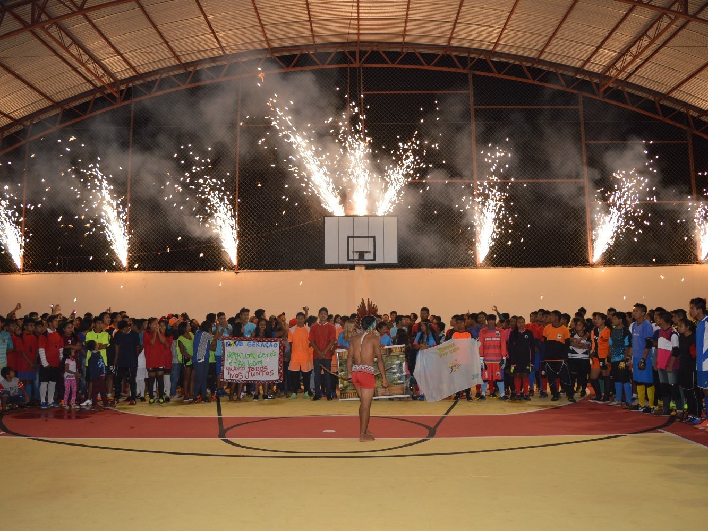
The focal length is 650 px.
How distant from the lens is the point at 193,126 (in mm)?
23146

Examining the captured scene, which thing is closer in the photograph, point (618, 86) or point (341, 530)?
point (341, 530)

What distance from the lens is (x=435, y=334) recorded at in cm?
1401

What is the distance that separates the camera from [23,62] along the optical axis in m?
20.2

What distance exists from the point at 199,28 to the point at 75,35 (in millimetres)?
3763

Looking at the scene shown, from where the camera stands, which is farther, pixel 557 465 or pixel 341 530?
pixel 557 465

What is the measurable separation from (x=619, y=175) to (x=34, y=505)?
2156 cm

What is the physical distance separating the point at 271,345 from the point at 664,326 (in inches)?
298

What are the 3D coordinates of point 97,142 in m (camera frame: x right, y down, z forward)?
(-9.18, -4.41, 23.19)

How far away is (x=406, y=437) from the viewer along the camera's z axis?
9.25m

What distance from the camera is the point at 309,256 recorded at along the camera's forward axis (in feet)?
72.9

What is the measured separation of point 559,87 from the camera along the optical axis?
23237 millimetres

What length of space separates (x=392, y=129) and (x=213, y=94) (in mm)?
6602

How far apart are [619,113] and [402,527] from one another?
71.1 feet

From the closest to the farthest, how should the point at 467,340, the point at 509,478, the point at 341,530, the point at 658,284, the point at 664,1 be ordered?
1. the point at 341,530
2. the point at 509,478
3. the point at 467,340
4. the point at 664,1
5. the point at 658,284

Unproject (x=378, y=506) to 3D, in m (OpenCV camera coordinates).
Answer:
(0.23, 2.22, 5.97)

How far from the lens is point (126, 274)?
22012 mm

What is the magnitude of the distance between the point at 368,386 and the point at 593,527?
13.0 feet

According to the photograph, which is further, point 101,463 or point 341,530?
point 101,463

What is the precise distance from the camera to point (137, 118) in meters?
23.4

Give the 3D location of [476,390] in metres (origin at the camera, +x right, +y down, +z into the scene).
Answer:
(2.65, 2.70, 14.01)

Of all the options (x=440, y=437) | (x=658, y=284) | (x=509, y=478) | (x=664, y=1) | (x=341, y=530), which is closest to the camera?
(x=341, y=530)

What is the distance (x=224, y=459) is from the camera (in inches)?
314
